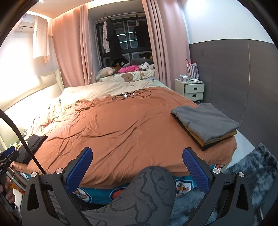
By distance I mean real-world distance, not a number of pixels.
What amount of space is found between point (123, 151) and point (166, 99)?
21.99 inches

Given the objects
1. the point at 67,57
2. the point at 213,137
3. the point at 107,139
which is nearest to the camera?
the point at 213,137

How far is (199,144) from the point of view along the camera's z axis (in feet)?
1.295

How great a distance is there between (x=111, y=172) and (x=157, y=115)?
0.420 metres

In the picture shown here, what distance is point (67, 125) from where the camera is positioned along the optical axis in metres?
0.696

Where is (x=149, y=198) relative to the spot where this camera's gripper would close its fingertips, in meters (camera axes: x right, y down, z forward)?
(0.027, 0.165, 0.086)

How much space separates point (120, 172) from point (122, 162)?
0.136ft

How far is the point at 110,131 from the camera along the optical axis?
22.11 inches

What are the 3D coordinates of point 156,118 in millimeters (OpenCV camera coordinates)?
(101, 12, 628)

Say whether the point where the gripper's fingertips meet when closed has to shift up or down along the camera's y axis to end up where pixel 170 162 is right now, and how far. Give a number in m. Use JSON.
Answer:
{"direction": "down", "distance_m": 0.132}

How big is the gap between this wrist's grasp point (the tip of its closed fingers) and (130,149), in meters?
0.325

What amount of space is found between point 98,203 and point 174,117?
644mm

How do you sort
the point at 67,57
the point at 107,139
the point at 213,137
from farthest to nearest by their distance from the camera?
the point at 67,57 → the point at 107,139 → the point at 213,137

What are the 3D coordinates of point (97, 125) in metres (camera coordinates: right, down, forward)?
(-0.243, 0.054, 0.627)

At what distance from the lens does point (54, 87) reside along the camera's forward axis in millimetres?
1326

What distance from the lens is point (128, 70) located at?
181.8cm

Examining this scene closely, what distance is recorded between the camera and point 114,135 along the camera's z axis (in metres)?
0.533

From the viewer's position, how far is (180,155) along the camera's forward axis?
383mm

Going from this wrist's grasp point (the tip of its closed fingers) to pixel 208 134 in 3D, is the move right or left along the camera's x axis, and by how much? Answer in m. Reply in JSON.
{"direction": "right", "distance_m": 0.268}

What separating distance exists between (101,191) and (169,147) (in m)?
0.359

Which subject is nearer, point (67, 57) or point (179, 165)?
point (179, 165)

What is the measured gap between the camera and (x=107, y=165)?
377 mm

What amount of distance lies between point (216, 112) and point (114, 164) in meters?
0.569

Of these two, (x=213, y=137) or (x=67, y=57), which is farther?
(x=67, y=57)

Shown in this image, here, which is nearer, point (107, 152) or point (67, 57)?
point (107, 152)

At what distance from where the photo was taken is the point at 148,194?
226 mm

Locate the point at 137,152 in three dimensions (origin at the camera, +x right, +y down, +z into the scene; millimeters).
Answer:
(-3, 144, 420)
